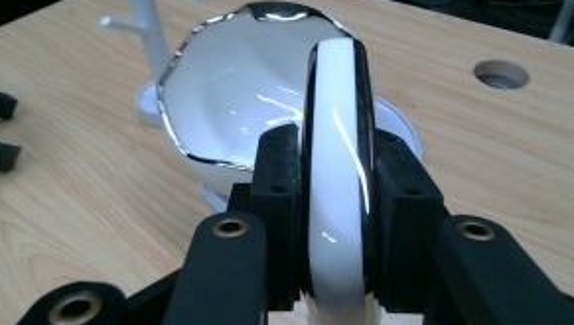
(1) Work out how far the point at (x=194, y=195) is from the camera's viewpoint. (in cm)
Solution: 31.9
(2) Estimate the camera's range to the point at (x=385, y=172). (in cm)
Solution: 8.6
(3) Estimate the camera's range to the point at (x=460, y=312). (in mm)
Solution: 62
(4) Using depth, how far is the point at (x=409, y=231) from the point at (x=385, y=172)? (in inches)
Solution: 0.5
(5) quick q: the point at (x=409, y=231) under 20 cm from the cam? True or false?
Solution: True.
